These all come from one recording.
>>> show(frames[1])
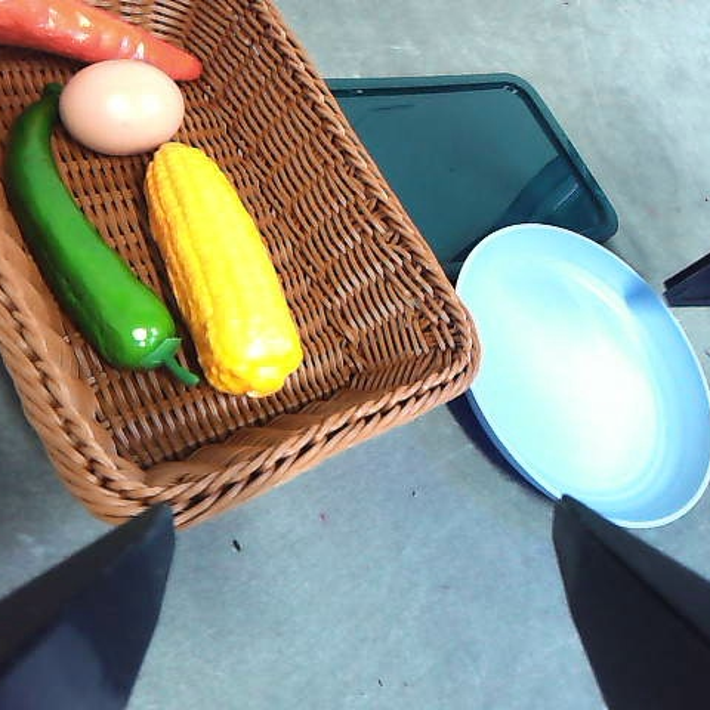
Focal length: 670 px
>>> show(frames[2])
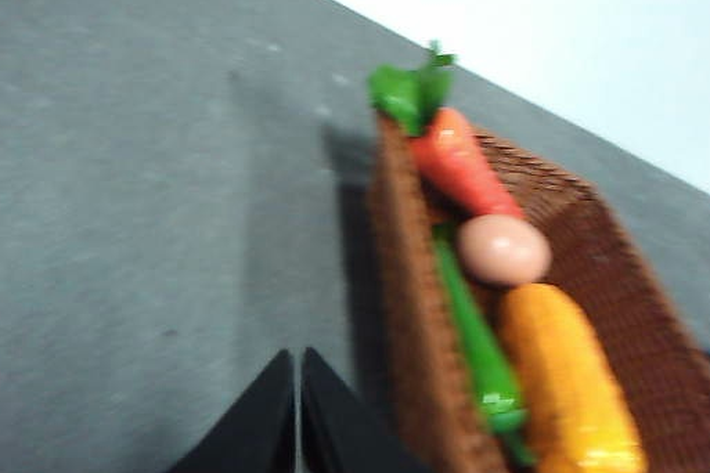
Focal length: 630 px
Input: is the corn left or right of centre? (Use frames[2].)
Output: right
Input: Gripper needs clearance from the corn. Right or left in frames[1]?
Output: right
